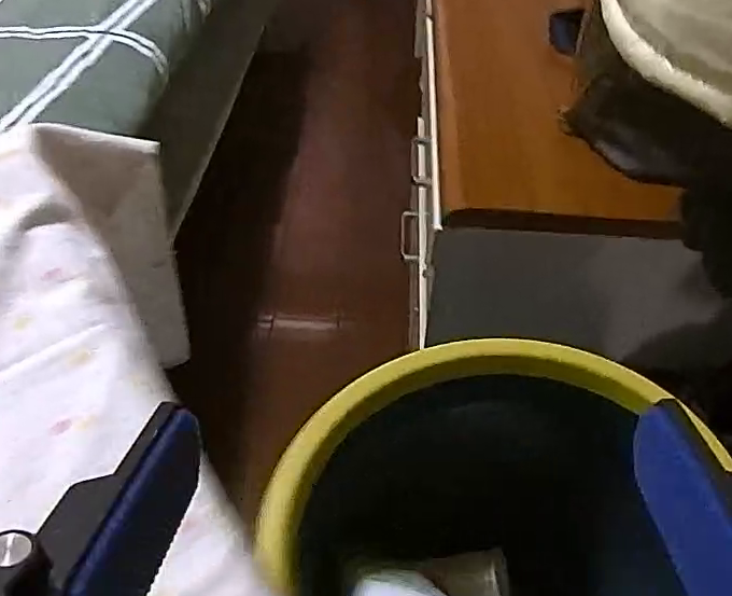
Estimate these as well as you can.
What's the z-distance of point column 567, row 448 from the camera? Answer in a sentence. I'd estimate 14.4 inches.
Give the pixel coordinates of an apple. I can't spot any apple.
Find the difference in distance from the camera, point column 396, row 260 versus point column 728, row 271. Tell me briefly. Roughly 42.3 inches.
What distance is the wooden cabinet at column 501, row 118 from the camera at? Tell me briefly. Close to 29.1 inches.
